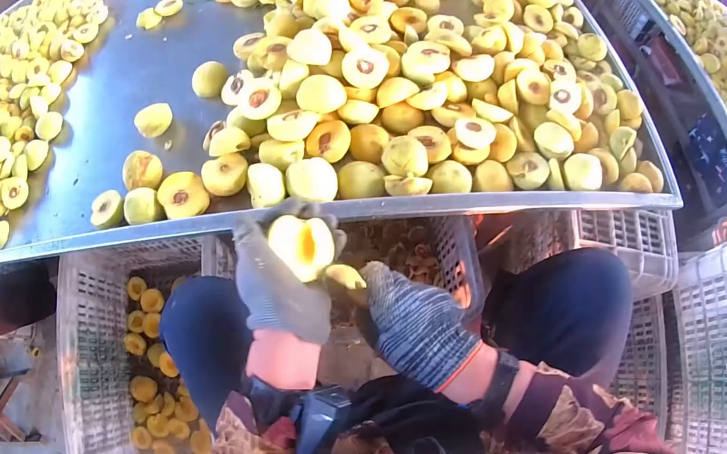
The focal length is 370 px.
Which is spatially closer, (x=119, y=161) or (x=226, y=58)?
(x=119, y=161)

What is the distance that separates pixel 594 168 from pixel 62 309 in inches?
37.30

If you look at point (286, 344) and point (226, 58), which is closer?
point (286, 344)

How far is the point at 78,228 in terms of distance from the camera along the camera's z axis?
1.512 ft

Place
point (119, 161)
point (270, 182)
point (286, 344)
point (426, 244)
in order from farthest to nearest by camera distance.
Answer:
point (426, 244)
point (119, 161)
point (270, 182)
point (286, 344)

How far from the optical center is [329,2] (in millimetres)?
512

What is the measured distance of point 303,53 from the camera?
1.540 ft

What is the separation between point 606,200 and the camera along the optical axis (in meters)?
0.439

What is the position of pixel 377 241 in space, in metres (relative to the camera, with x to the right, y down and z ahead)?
(0.031, 0.033, 0.843)

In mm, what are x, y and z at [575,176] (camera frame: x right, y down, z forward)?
(301, -79, 460)

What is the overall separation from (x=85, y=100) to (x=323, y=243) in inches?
24.50

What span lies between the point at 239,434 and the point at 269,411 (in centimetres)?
3.7

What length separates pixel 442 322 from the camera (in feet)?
1.070

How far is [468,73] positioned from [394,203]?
0.802ft

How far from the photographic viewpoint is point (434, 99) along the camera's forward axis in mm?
475

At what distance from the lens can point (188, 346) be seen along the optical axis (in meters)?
0.361

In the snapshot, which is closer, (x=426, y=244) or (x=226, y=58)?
(x=226, y=58)

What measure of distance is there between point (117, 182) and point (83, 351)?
15.00 inches

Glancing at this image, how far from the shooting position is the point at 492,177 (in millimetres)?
465

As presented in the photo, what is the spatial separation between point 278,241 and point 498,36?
0.478 metres

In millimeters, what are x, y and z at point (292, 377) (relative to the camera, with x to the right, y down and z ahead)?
(-58, 124, 285)

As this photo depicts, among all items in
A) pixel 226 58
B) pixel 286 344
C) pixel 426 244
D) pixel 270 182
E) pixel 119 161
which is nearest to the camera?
pixel 286 344

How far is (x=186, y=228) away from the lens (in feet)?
1.337
